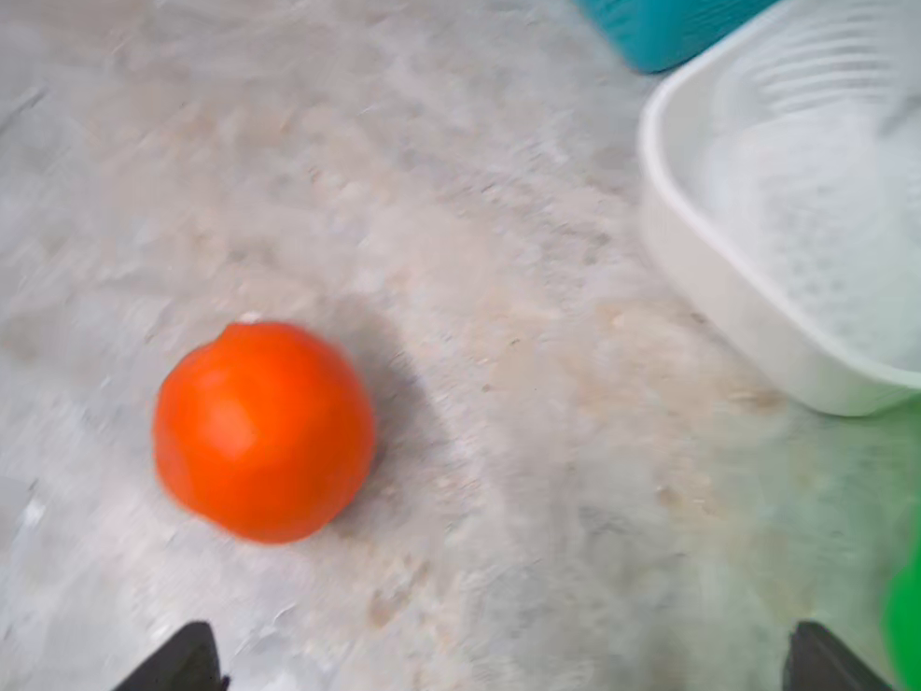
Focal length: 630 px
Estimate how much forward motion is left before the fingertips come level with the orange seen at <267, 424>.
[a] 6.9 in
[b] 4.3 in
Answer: b
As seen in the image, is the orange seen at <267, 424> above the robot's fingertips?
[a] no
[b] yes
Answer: b
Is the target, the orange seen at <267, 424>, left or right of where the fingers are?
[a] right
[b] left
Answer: b
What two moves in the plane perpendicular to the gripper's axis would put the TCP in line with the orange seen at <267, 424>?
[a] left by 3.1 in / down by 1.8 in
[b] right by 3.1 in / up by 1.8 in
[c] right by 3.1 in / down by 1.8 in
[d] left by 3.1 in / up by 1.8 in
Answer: a
